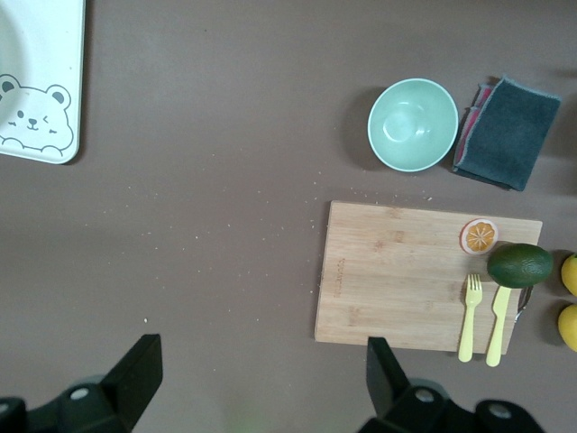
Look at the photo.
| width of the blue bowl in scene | 0.119 meters |
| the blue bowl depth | 0.490 meters |
